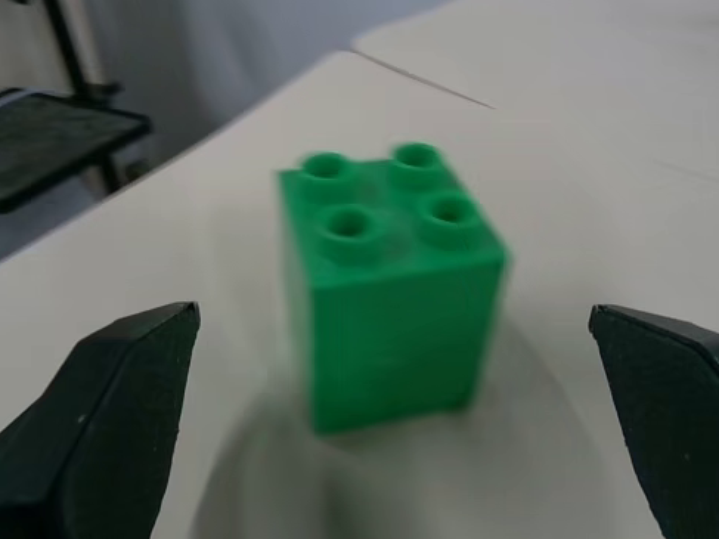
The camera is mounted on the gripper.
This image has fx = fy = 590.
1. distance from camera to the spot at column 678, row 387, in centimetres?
7.6 centimetres, roughly.
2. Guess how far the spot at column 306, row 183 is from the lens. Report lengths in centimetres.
That's 10.7 centimetres.
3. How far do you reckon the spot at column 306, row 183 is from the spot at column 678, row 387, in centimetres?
Around 6.8 centimetres, point to point.
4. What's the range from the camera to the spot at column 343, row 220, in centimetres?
I'd estimate 9.8 centimetres.
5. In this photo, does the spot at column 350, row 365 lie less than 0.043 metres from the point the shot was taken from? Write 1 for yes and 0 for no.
0
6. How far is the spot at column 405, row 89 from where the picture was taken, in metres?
Estimated at 0.246 metres.
